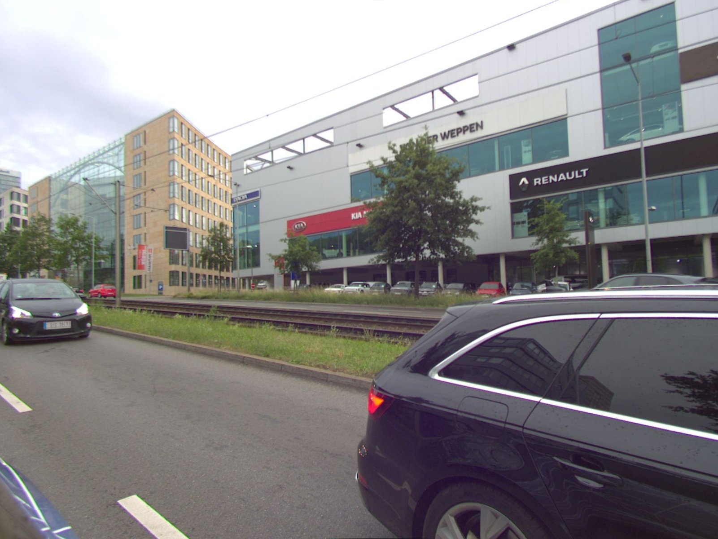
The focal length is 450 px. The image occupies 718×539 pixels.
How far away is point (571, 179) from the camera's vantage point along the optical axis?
107 feet

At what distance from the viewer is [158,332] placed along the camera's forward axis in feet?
36.9

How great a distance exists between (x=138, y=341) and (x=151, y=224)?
71890mm

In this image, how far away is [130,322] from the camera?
1437 cm

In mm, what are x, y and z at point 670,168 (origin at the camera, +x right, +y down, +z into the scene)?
(20491, -6466, 28455)

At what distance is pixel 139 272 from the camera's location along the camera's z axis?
7834 centimetres

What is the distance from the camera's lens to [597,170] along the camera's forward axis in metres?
31.4

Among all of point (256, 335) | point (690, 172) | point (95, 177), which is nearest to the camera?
point (256, 335)

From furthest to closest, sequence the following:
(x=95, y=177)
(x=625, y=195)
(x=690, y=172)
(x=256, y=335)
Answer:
(x=625, y=195) → (x=690, y=172) → (x=95, y=177) → (x=256, y=335)

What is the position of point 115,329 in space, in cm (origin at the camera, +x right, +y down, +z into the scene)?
(-678, 162, 1282)

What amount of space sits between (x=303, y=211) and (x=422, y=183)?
86.9 feet

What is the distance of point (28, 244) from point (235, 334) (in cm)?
8721

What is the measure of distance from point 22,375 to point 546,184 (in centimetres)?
3402

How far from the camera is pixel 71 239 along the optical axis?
66.5 metres

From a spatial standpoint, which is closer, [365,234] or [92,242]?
[365,234]

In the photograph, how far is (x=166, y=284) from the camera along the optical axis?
7232 cm

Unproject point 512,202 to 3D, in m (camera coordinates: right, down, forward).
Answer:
(12.49, -5.28, 35.71)

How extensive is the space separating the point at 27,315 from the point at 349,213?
37939 millimetres

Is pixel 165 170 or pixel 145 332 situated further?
pixel 165 170

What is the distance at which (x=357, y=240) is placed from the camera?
1853 inches

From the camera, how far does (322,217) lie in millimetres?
50283

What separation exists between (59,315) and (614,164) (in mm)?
32880
